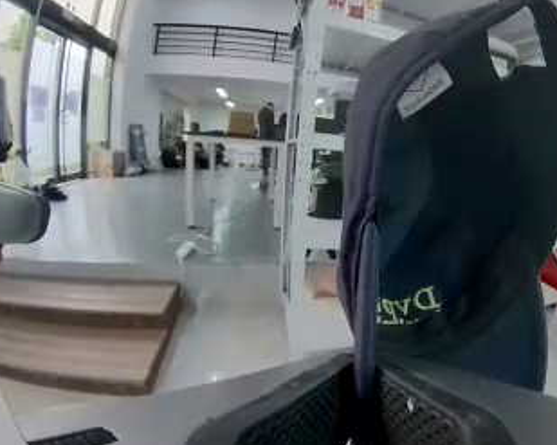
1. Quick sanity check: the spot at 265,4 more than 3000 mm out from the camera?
Yes
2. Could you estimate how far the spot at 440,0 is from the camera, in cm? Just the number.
98.6
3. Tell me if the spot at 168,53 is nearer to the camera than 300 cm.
No
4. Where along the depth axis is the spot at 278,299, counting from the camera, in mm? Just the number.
1794
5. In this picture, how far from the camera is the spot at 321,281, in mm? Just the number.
1426
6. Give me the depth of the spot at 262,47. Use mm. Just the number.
5596
